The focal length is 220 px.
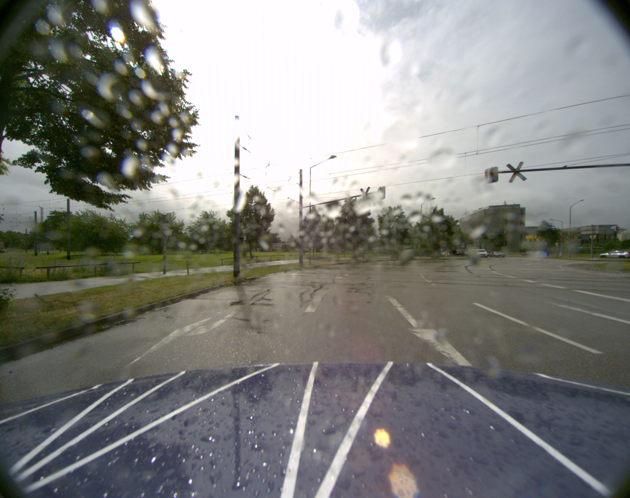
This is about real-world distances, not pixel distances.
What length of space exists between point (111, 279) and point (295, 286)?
10.8m

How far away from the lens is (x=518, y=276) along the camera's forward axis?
40.7 ft

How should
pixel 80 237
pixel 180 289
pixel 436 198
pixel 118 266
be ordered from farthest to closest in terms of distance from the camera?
pixel 80 237, pixel 436 198, pixel 118 266, pixel 180 289

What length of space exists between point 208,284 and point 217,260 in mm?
18055

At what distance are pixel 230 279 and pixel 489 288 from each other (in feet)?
39.1

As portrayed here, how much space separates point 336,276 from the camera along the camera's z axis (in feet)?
44.0

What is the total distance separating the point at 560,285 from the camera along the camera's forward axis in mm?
9514

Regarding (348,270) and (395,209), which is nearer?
(348,270)

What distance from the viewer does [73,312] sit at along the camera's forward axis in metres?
5.64

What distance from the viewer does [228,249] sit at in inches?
2069

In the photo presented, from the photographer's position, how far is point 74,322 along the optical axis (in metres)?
4.80

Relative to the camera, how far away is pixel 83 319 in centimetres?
499

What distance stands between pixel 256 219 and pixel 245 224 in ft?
6.45

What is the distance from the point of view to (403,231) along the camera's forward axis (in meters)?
37.1

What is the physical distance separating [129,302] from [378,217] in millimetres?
36893

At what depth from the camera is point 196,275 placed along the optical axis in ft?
45.9

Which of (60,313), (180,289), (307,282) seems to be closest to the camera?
(60,313)

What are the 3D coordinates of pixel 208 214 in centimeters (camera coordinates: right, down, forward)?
(-2459, -843, 5051)

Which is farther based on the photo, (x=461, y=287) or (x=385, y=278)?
(x=385, y=278)

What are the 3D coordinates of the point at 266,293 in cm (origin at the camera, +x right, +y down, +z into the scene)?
(-191, 161, 851)

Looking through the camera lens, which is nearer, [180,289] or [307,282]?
[180,289]

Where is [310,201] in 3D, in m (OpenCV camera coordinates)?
(-0.51, -4.85, 21.51)

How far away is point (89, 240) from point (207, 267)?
35.7m
